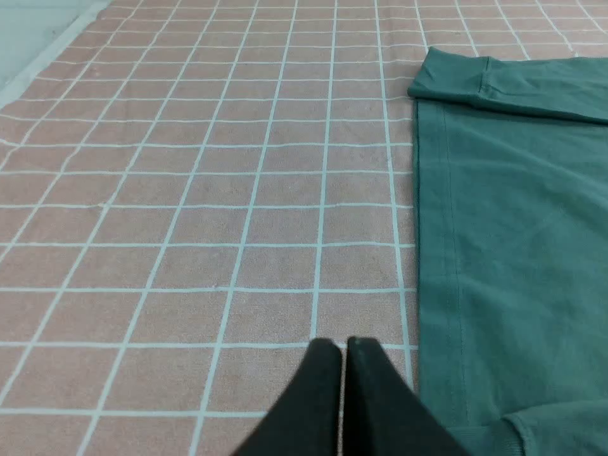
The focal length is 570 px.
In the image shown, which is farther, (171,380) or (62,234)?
(62,234)

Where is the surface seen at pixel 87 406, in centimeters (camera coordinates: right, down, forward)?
(-9.9, 8.1, 26.6)

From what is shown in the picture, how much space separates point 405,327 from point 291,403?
209 mm

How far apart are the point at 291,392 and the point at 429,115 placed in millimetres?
392

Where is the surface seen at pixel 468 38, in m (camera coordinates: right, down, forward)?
(0.168, -0.193, 0.579)

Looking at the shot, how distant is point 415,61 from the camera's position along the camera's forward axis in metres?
0.542

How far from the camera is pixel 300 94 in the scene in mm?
501

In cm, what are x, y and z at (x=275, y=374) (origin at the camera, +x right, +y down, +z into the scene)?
(-1.4, 7.0, 27.3)

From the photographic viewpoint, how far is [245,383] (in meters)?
0.270

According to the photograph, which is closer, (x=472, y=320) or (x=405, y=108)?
(x=472, y=320)

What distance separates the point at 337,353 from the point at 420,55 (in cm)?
49.6

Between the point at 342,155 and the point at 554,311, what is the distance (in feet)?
0.627

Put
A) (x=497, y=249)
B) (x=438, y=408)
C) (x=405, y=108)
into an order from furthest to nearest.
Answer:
(x=405, y=108)
(x=497, y=249)
(x=438, y=408)

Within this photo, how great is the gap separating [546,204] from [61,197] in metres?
0.318

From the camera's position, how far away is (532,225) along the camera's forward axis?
34.0cm

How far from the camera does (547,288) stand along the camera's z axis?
11.83 inches

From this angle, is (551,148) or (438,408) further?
(551,148)

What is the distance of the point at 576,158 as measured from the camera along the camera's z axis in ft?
1.283

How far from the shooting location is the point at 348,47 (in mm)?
578

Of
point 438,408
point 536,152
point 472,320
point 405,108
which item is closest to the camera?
point 438,408

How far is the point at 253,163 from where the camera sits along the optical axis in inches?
16.43

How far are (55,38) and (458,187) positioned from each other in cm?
47.3

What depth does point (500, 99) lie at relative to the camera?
45.9 centimetres
